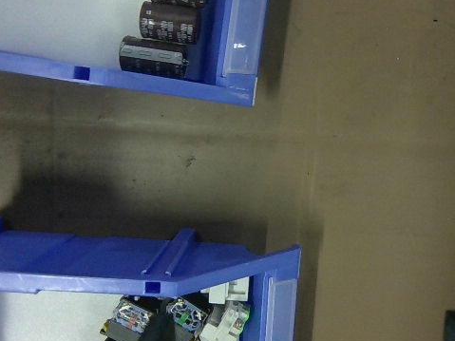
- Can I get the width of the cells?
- 3.0 centimeters
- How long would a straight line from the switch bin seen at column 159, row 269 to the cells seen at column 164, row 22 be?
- 20.2 centimeters
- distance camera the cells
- 36.8 centimeters
